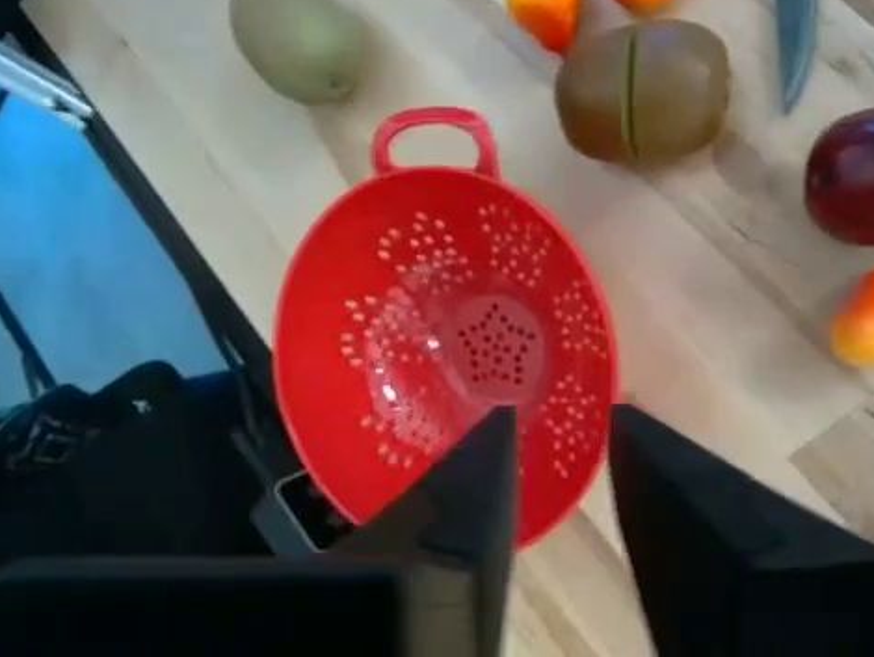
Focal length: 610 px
does the knife fall within 40 cm of gripper tips
Return a boolean.
=> true
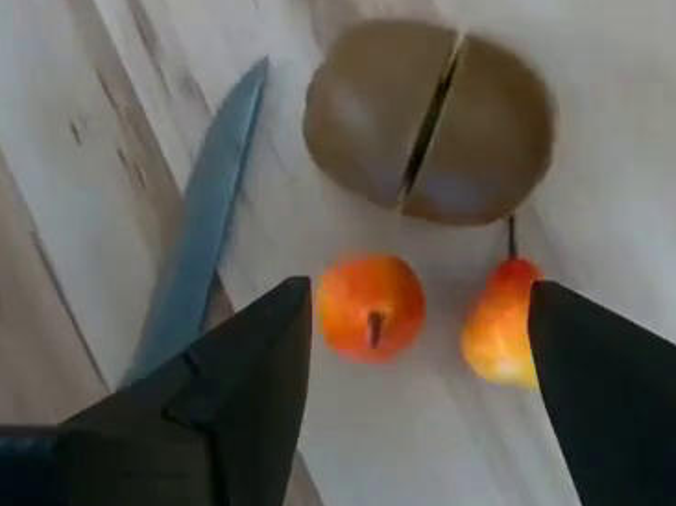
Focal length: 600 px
does the brown kiwi located at <427, 122> fall within 7 cm of gripper tips
Return a boolean.
=> true
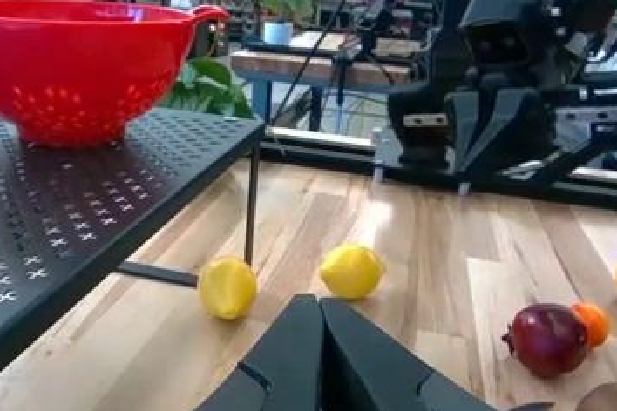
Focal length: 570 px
does the knife fall within 10 cm of gripper tips
Return a boolean.
=> false
